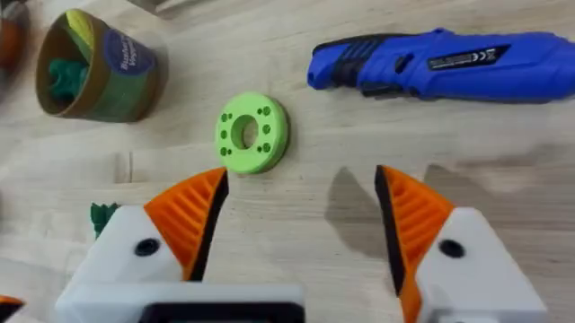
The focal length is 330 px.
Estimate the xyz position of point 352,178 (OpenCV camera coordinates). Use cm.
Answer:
(5.7, 2.0, 30.9)

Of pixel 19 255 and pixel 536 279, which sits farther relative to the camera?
pixel 19 255

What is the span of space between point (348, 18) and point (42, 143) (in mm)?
612

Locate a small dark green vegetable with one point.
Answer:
[103,215]

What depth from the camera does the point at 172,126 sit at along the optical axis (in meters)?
0.439

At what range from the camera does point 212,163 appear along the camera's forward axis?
398 millimetres

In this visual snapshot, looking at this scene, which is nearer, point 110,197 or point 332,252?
point 332,252

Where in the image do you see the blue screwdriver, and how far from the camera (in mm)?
[439,64], 239 mm

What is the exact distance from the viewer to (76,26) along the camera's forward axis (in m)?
0.380

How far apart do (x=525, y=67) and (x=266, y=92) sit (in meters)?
0.238

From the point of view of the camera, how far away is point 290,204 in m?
0.339

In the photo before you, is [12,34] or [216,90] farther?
[12,34]

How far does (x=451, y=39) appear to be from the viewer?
0.240 m

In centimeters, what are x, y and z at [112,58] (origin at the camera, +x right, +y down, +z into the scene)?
(-21.3, -11.7, 39.2)

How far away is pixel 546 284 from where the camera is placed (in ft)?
0.756

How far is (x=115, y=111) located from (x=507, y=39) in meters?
0.429

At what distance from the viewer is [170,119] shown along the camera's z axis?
44.4cm

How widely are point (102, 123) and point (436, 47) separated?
497 mm

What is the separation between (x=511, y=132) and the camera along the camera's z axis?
24.9 cm
